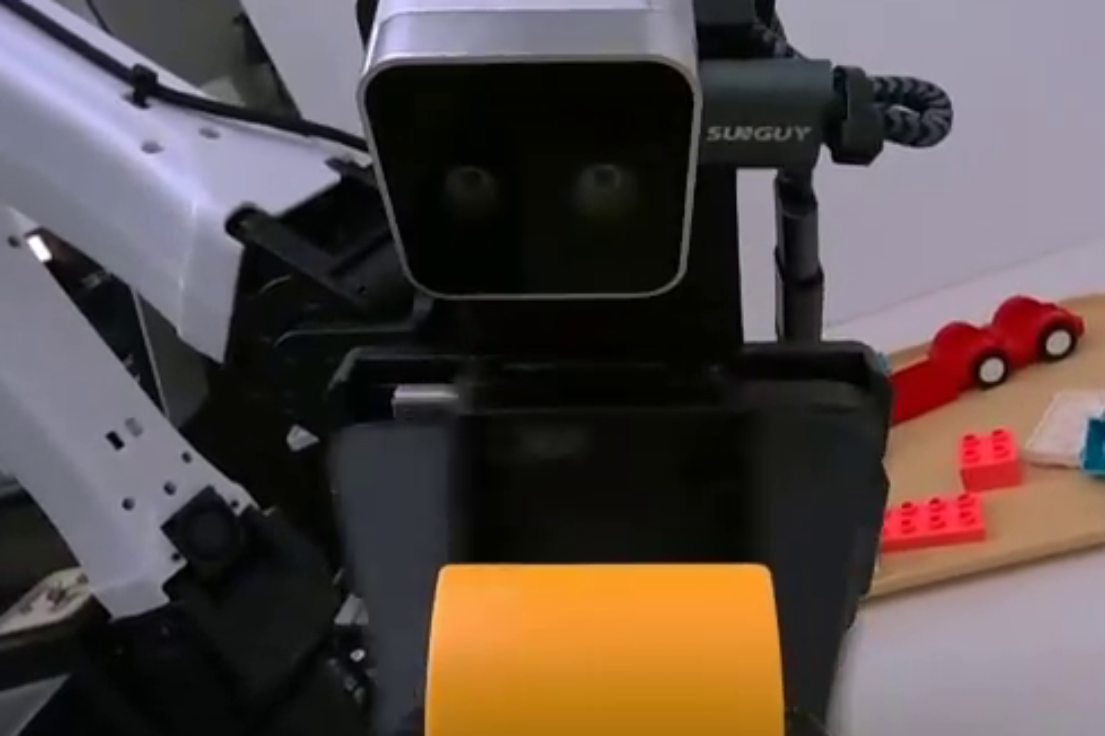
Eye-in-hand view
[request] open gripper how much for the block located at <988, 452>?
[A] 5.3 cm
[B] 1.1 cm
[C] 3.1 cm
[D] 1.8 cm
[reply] C
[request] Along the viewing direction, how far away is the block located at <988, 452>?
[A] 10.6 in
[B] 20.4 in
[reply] B
